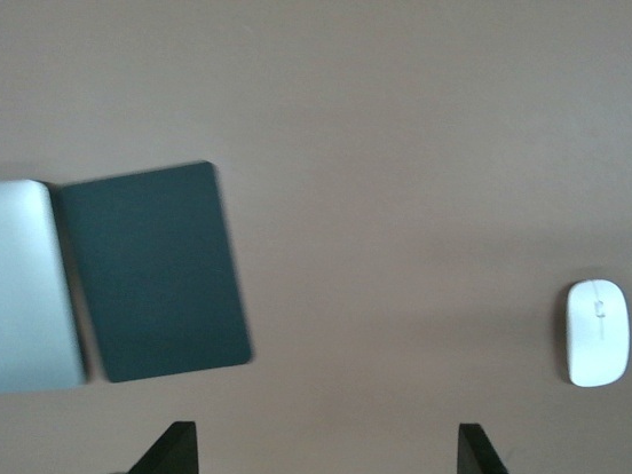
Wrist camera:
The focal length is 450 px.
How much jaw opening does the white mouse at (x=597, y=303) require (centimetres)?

6.1 cm

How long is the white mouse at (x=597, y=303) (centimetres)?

11.0 cm

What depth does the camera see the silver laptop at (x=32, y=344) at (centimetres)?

45.0 cm

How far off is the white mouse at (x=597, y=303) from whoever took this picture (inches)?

17.2 in

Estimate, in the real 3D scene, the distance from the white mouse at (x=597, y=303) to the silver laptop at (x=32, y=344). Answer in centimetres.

57.1 cm

